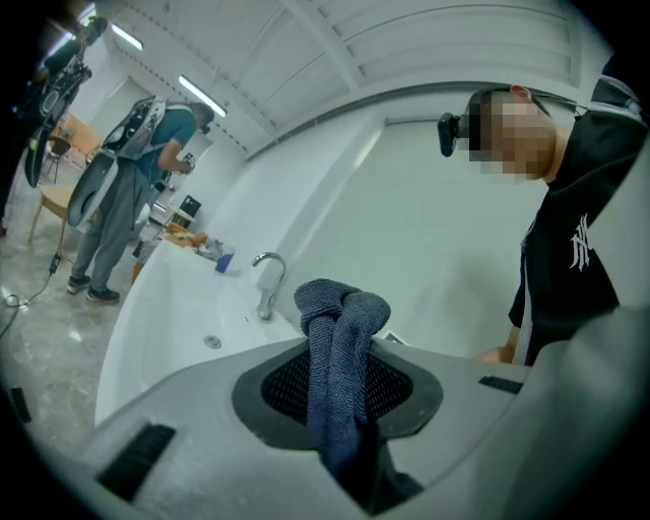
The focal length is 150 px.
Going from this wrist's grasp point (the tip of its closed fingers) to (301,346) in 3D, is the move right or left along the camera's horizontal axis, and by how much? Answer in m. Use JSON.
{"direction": "left", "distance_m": 0.025}

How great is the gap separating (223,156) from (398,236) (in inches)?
185.68

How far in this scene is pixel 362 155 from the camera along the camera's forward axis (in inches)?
44.01

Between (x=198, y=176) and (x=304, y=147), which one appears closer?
(x=304, y=147)

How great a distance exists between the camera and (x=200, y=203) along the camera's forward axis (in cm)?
286.2

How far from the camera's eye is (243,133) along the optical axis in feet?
9.164

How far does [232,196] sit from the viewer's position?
7.262 feet

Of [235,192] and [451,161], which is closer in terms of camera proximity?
[451,161]

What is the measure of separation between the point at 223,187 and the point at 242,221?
313.8 centimetres

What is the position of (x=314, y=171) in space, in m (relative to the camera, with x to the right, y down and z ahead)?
(-0.112, -0.673, 1.063)

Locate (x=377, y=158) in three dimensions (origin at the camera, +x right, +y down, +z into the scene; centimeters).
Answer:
(37.7, -79.2, 104.7)

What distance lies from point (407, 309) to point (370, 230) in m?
0.439

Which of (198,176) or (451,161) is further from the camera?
(198,176)

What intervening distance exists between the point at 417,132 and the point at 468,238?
111.1 centimetres

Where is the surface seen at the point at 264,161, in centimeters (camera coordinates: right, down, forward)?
(-108.9, -165.3, 221.9)

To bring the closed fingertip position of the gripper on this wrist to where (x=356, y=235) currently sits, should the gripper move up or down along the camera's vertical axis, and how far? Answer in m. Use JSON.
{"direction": "up", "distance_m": 0.187}

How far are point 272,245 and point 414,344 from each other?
83.6 centimetres

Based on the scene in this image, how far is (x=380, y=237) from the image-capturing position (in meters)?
0.740

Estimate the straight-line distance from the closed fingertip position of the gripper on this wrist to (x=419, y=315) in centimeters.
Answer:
54.1

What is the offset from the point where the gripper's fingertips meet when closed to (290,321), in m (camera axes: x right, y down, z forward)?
(-0.207, 0.269, 0.646)

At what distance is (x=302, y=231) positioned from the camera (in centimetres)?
93.6

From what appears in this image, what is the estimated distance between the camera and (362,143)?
3.630ft

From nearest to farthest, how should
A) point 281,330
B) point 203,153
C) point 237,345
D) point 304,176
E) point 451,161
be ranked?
point 237,345
point 281,330
point 451,161
point 304,176
point 203,153

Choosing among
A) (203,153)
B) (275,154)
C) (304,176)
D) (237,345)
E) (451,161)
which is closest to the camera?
(237,345)

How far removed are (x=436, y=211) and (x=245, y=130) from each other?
422.3 cm

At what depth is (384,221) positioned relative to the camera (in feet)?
2.530

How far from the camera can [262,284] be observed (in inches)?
31.96
